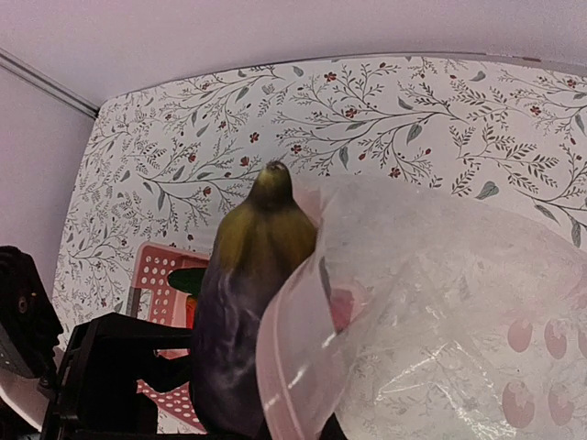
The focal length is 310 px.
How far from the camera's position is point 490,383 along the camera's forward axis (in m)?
0.27

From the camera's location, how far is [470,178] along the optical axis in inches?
13.05

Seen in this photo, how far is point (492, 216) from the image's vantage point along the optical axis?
312mm

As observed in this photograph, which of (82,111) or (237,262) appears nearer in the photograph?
(237,262)

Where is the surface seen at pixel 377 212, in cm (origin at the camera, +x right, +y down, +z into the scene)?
(9.8, -0.8, 36.4)

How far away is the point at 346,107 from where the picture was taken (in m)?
0.41

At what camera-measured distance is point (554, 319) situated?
25.7 cm

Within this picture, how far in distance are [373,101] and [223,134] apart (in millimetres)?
238

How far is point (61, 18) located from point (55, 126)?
32.8 cm

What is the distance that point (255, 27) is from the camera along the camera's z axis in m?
0.42

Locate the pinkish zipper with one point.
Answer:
(275, 367)

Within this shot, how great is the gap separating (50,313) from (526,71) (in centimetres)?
55.0

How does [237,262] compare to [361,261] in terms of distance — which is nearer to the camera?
[237,262]

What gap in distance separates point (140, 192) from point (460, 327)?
1.780ft

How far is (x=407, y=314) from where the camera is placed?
1.064 ft

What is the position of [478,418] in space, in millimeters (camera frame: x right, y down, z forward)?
(208, 227, 262)

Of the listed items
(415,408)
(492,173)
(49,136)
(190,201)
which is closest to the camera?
(415,408)

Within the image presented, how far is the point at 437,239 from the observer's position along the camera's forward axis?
331 millimetres
